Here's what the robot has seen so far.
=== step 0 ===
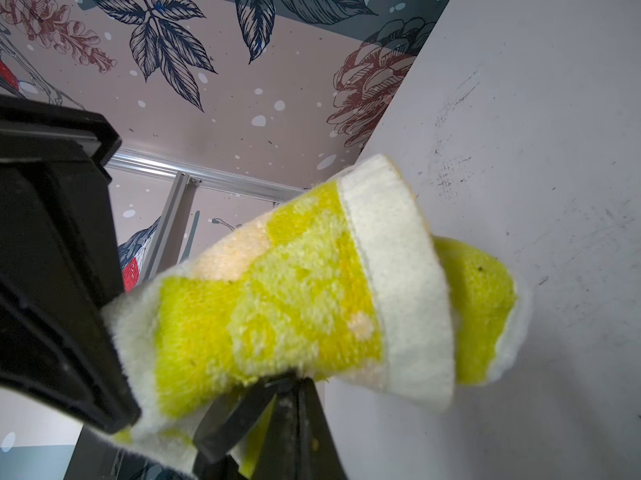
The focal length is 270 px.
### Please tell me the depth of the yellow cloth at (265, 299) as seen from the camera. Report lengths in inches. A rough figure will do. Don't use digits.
three inches

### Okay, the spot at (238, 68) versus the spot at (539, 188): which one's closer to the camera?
the spot at (539, 188)

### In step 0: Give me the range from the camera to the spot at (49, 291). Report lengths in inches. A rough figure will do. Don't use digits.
three inches

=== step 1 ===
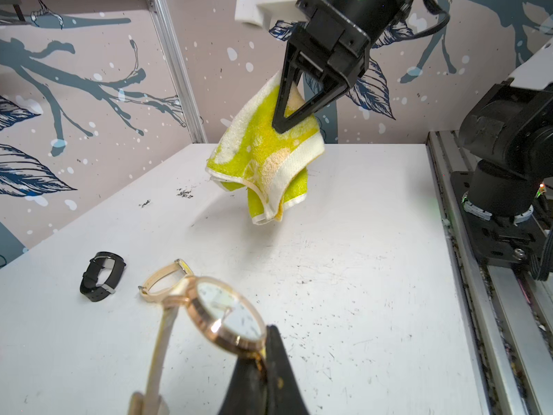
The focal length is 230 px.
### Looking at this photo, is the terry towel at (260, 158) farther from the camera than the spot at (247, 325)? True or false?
true

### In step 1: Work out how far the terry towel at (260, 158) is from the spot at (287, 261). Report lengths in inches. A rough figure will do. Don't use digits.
six inches

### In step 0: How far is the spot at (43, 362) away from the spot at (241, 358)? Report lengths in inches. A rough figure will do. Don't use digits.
three inches

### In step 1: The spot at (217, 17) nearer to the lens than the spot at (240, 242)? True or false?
false

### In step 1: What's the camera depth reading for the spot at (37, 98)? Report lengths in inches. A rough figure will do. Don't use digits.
eighteen inches

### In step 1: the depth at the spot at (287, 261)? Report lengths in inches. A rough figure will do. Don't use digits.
thirteen inches

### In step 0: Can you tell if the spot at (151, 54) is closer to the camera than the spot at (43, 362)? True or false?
false

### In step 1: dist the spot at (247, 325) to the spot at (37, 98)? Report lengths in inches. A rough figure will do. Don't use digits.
twenty-seven inches

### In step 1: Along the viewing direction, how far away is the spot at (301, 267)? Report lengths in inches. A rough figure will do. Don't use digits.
thirteen inches

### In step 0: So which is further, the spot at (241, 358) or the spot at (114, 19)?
the spot at (114, 19)

